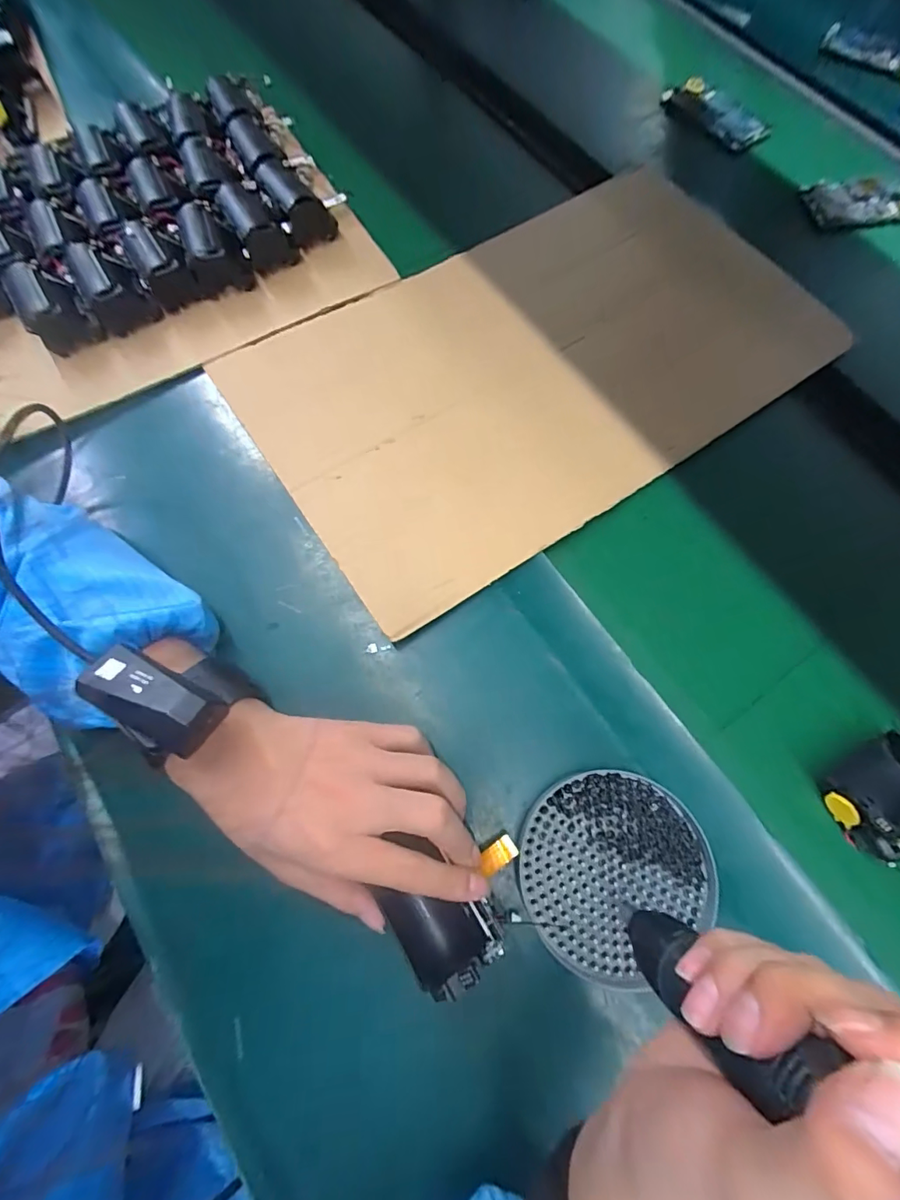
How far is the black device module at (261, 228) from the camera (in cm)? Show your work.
Endpoints: (222, 183), (281, 268)
True size ~ 9.9 cm
Apparent size = sqrt((281 - 222)**2 + (268 - 183)**2) = 103 px
Focal length ~ 480 px
Depth = focal length * true size / apparent size = 480 * 9.9 / 103 = 46.1 cm
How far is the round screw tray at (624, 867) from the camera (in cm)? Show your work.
Endpoints: (616, 769), (616, 988)
True size ~ 13.4 cm
Apparent size = 988 - 769 = 219 px
Depth = focal length * true size / apparent size = 480 * 13.4 / 219 = 29.4 cm
